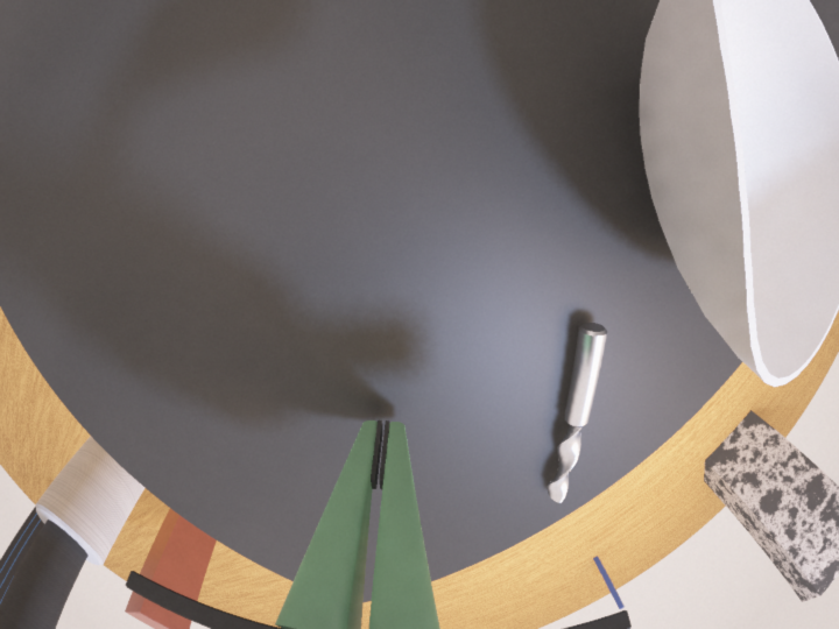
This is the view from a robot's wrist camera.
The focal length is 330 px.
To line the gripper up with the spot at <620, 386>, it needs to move 107 mm to the right.
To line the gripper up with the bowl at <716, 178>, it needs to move 71 mm to the right.
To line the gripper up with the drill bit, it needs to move 77 mm to the right.
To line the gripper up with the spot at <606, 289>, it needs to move 85 mm to the right.
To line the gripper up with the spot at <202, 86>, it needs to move 58 mm to the left.
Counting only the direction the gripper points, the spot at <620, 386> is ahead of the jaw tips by 17 mm.
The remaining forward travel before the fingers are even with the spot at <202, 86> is 17 mm.
